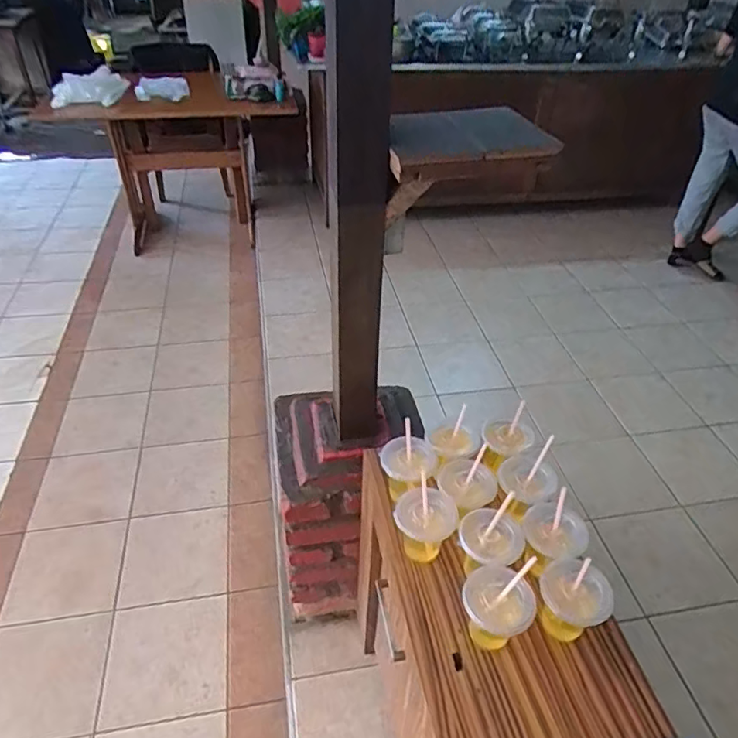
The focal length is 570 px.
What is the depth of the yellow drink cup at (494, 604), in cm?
76.1
